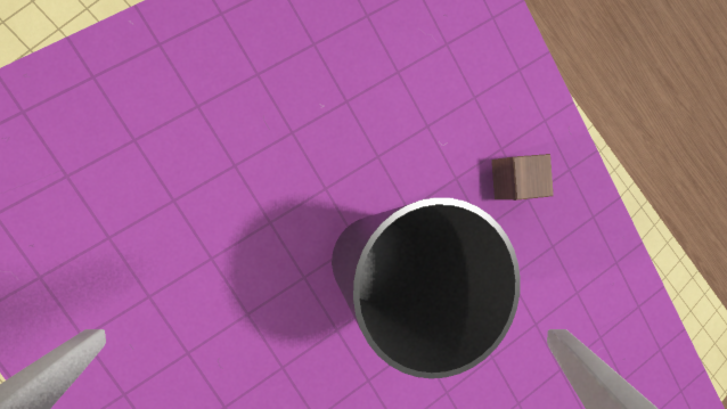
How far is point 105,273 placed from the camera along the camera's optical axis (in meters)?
0.319

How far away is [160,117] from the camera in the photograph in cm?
32.6

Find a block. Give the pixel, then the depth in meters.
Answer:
(522, 177), 0.363 meters

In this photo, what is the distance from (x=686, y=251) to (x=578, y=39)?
27.14 inches

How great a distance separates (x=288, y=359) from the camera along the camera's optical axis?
0.351 meters

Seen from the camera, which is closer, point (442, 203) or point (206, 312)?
point (442, 203)

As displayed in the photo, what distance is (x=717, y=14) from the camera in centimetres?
147.6

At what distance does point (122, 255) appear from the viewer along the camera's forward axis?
32.2 cm

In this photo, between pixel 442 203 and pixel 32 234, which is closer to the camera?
pixel 442 203

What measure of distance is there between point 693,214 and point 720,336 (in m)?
1.196

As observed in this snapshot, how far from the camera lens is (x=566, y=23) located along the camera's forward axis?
1340mm

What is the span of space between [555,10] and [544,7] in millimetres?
35

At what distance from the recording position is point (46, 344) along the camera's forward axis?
1.020ft

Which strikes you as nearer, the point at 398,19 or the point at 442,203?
the point at 442,203

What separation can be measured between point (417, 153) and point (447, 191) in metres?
0.037

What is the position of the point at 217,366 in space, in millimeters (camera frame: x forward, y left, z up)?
(338, 98, -108)

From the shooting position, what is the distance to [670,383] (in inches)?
17.38

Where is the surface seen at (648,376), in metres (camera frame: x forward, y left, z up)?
(0.435, -0.246, -0.148)

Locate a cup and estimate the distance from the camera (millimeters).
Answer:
[430, 285], 344 millimeters
